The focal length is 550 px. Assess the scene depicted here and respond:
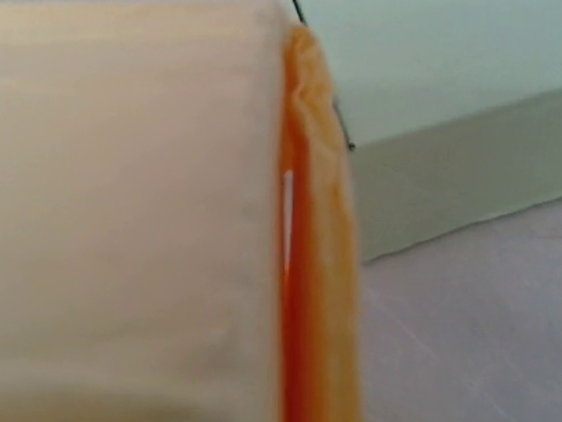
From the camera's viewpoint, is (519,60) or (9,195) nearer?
(519,60)

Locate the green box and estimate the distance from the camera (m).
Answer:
(501, 6), 0.111 m

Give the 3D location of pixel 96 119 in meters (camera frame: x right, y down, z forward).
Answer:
(-0.047, -0.023, 0.139)

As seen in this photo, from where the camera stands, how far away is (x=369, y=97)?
106 millimetres

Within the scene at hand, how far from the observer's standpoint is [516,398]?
0.374 ft

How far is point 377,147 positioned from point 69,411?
0.074m

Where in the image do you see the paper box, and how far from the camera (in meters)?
(53,244), 0.117 meters

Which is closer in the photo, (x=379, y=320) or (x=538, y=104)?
(x=538, y=104)

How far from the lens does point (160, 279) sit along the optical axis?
10.9 cm

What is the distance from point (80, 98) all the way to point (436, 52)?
9.1cm

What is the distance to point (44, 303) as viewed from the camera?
0.360ft

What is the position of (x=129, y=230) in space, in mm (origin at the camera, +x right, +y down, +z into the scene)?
(-32, 4, 117)

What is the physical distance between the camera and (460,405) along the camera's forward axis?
115mm

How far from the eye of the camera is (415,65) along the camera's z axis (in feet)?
0.354

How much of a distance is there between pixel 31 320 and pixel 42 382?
0.014 m

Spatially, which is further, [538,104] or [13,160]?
[13,160]

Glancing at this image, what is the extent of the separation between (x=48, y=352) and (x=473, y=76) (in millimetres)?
96

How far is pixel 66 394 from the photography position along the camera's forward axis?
9.9 centimetres

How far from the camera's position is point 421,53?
0.109 meters
